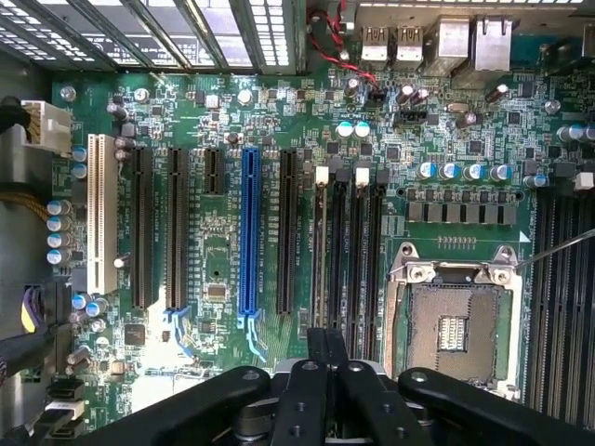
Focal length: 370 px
Input: Range to the spot at pixel 408,122?
Output: ~19.7 centimetres
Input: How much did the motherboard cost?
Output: Can't tell from the photo.
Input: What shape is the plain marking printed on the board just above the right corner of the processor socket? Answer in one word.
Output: Triangle
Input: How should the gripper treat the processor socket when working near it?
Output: Hold only the surrounding metal frame and avoid touching the delicate contacts inside.
